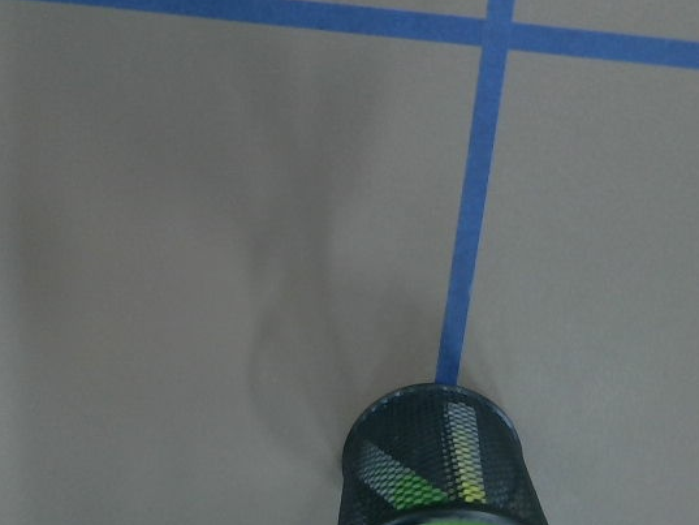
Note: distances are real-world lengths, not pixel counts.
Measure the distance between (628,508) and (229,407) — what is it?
192mm

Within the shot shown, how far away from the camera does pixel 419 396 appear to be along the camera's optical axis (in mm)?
257

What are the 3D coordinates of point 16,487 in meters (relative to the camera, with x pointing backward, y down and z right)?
(-0.291, 0.107, -0.158)

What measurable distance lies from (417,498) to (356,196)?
0.12 meters

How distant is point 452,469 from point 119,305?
0.16 meters

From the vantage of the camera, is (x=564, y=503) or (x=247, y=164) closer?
(x=247, y=164)

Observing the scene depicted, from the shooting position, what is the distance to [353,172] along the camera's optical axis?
0.812 feet

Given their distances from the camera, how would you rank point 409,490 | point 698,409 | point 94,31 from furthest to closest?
point 698,409
point 94,31
point 409,490

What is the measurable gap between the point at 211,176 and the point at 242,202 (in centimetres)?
1.6

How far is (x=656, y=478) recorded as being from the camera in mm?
272

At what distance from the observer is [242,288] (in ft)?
0.86

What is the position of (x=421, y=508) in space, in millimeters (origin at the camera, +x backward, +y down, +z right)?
(-191, 79, 23)

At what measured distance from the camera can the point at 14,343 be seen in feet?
0.90

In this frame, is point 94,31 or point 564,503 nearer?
point 94,31

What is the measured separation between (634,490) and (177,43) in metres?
0.28

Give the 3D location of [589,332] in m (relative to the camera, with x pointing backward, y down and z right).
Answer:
(-0.258, 0.031, 0.104)

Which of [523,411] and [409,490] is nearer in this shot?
[409,490]

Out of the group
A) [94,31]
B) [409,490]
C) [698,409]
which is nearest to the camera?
[409,490]

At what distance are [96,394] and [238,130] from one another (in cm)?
13.6

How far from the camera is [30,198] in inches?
10.14

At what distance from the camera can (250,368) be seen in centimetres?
27.0

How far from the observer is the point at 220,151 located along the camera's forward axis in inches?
9.79

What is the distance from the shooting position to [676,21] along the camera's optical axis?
22.7 centimetres
